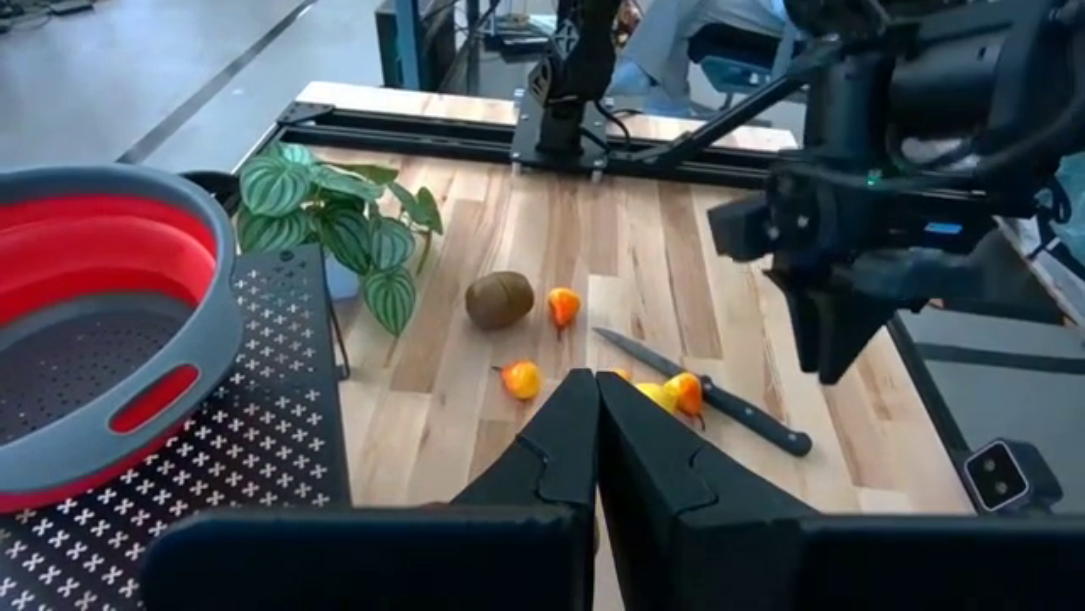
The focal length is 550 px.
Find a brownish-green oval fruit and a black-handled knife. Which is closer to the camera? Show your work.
Brownish-green oval fruit: at (499, 294), depth ≈ 51.0 cm
Black-handled knife: at (792, 442), depth ≈ 45.6 cm
Comparison: 45.6 < 51.0
Answer: black-handled knife
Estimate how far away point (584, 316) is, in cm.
55.3
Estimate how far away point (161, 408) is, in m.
0.213
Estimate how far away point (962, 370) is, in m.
1.738
